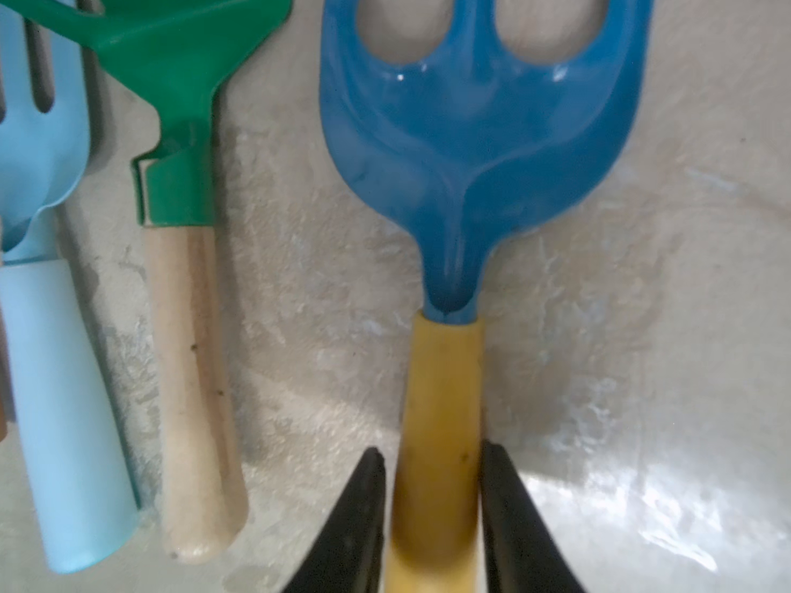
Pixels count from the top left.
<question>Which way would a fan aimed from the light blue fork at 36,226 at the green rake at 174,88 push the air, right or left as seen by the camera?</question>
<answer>right</answer>
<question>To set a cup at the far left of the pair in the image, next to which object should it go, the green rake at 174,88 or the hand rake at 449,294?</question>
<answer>the green rake</answer>
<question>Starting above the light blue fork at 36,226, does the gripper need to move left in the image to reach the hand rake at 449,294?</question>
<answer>no</answer>
